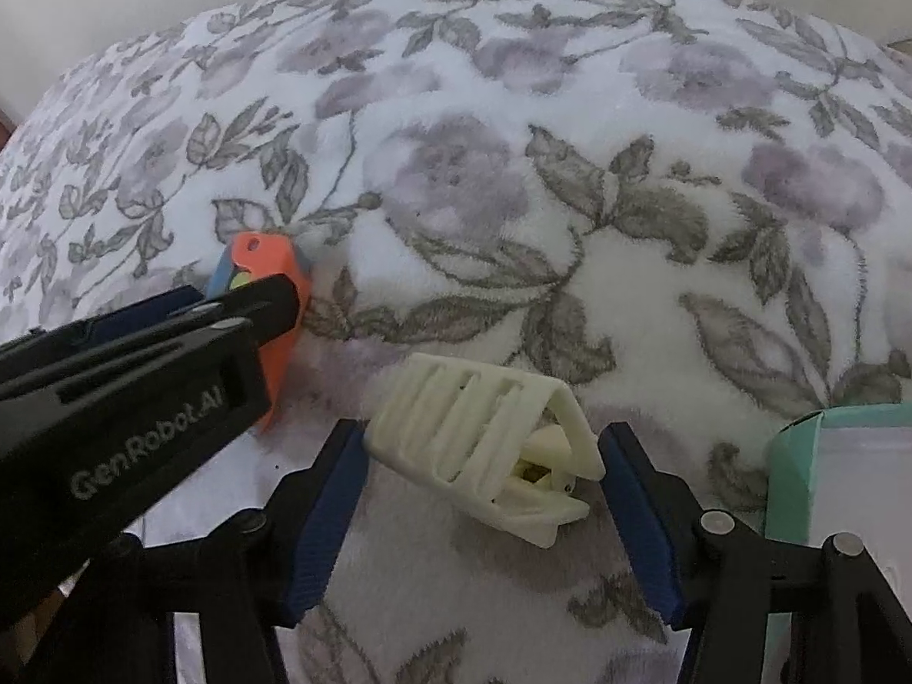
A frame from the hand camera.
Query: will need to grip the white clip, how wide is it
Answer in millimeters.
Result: Around 33 millimeters, I'd say.
